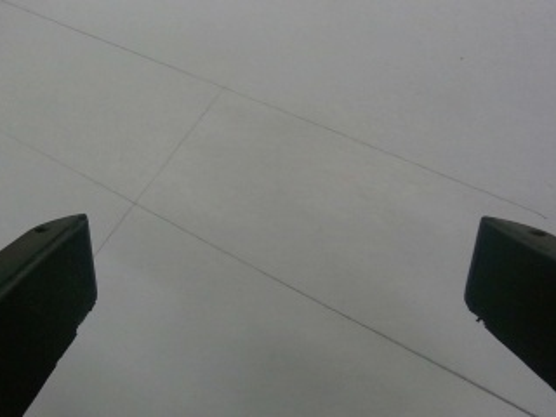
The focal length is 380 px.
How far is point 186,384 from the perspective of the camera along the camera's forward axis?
0.159 meters

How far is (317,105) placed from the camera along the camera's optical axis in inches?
8.96

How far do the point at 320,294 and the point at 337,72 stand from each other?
0.141 m

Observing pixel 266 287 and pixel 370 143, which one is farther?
pixel 370 143

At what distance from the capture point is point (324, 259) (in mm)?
186

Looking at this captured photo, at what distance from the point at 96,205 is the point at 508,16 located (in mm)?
286

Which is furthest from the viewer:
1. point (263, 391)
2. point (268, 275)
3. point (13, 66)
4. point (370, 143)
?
point (13, 66)

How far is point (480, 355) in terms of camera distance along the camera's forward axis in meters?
0.169

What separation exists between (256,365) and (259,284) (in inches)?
1.42

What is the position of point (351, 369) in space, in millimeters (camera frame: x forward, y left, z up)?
(165, -31, -69)

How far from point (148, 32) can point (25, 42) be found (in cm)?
8.9

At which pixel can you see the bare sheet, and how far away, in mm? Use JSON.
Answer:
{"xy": [268, 174], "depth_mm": 206}

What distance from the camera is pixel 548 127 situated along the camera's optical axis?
0.729ft

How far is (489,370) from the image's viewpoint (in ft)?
0.547

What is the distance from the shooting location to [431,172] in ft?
0.683

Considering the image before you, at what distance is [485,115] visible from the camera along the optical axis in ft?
0.740

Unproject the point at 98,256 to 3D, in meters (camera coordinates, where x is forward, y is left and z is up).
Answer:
(0.183, 0.091, -0.024)

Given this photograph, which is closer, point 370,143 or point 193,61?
point 370,143
